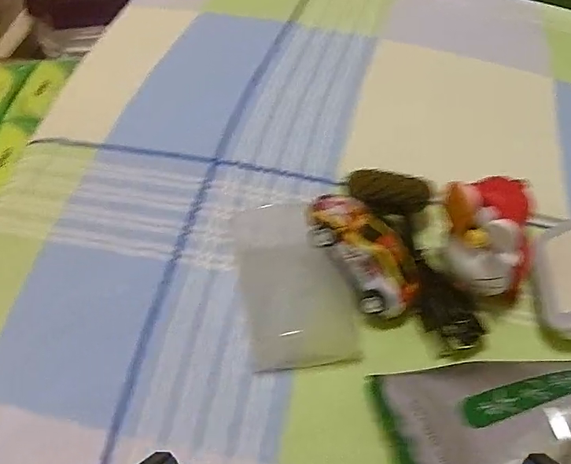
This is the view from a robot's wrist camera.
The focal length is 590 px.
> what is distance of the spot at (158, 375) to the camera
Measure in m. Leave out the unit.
0.256
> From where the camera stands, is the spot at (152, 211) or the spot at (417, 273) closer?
spot at (417, 273)
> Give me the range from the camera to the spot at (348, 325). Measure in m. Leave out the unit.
0.276
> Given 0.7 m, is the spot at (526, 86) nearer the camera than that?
yep
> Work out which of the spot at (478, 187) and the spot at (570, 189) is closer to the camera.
spot at (478, 187)
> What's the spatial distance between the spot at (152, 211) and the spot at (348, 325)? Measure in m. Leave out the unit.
0.126
